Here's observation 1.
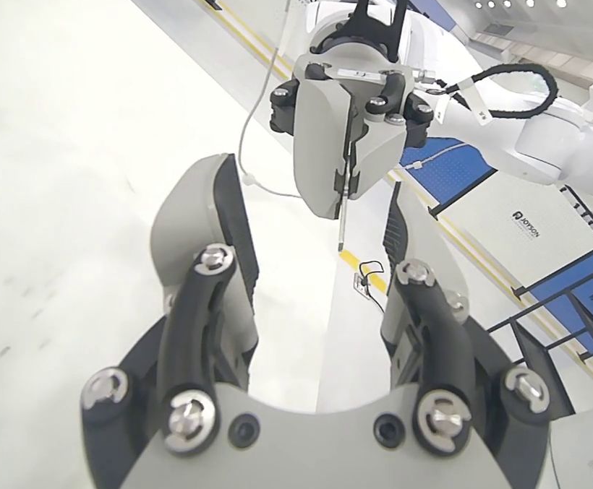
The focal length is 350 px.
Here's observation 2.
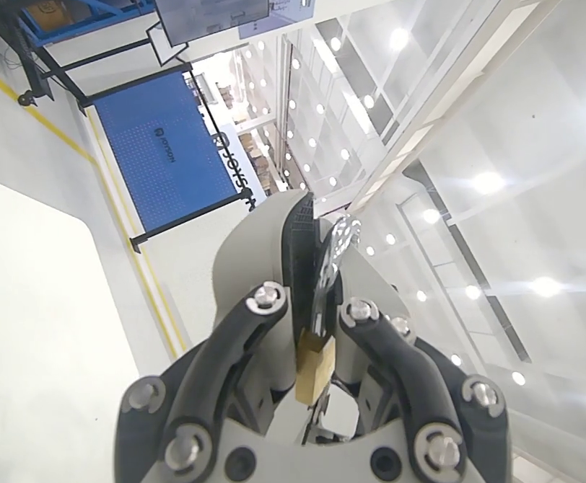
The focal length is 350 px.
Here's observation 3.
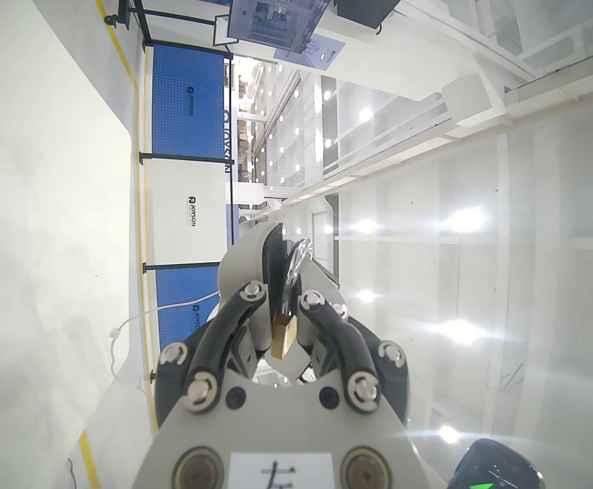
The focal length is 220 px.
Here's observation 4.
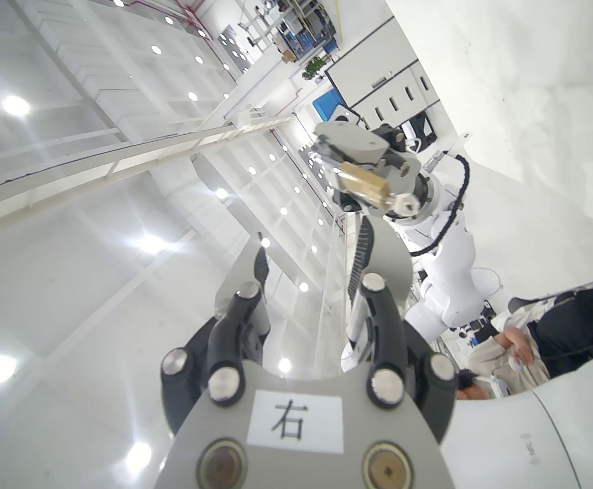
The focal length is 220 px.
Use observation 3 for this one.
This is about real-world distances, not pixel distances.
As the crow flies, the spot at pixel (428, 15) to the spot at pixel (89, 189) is 446.4 centimetres.
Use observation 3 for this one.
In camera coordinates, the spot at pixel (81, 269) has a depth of 35.3 centimetres.
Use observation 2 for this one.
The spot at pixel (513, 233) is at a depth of 690.7 centimetres.
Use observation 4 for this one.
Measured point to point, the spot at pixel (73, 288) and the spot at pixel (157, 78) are 431.0 centimetres apart.
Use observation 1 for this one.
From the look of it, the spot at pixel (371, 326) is 179.2 centimetres from the camera.
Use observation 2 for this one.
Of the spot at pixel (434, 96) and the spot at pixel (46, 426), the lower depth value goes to the spot at pixel (46, 426).
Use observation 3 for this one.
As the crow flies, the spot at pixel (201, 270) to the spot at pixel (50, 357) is 287.8 centimetres.
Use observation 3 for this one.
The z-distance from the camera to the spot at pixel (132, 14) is 207.5 centimetres.
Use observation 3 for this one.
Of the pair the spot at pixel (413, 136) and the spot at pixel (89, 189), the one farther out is the spot at pixel (413, 136).
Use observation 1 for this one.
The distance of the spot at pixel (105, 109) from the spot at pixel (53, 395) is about 30.6 centimetres.
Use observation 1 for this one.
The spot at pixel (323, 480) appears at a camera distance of 6.0 centimetres.
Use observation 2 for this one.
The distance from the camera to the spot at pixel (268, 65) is 801.0 centimetres.
